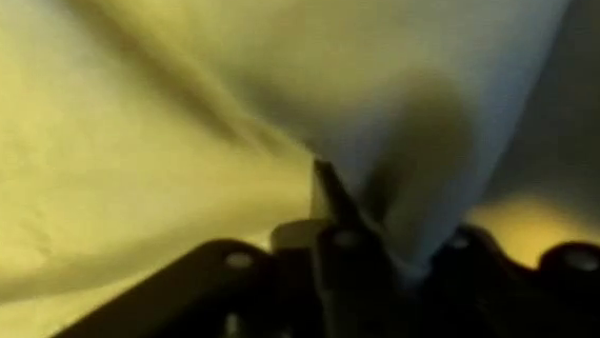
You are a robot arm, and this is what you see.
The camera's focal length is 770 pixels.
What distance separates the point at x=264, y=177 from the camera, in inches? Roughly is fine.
approx. 7 in
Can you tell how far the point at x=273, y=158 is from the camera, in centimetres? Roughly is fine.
approx. 17 cm
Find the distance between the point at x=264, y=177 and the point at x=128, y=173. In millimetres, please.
approx. 35 mm
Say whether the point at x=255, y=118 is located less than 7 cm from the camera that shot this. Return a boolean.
false
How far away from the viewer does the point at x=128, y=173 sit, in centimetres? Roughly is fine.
approx. 18 cm
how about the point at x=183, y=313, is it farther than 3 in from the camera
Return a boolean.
true
